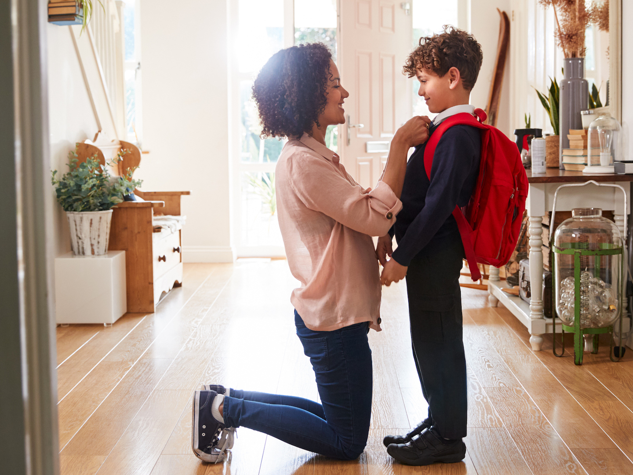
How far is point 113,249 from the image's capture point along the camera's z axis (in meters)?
3.81

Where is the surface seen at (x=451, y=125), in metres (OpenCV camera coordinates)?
(0.36, -0.30, 1.67)

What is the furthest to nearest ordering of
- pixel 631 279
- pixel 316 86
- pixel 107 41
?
pixel 107 41
pixel 631 279
pixel 316 86

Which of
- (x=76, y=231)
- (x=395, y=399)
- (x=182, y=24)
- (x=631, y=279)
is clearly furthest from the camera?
(x=182, y=24)

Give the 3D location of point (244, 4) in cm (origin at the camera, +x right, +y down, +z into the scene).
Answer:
(-66, -215, 596)

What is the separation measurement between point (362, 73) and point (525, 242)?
2216 mm

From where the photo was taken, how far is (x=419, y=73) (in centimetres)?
177

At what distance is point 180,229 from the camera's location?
4653 mm

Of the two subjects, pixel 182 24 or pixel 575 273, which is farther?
pixel 182 24

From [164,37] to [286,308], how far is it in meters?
3.01

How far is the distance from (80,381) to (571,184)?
2248mm

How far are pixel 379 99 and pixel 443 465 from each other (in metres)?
4.17

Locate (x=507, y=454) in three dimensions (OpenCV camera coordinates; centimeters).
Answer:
(56, 64, 186)

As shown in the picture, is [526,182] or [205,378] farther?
[205,378]

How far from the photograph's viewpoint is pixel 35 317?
3.40 feet

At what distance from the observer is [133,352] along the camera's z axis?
3.03 metres

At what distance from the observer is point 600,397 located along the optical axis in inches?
89.7

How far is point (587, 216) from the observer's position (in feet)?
8.82

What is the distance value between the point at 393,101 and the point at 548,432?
406 centimetres

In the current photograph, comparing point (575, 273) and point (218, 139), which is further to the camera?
point (218, 139)

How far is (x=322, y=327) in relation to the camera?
5.51 ft

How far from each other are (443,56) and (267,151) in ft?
14.9

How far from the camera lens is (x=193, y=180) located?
575 centimetres
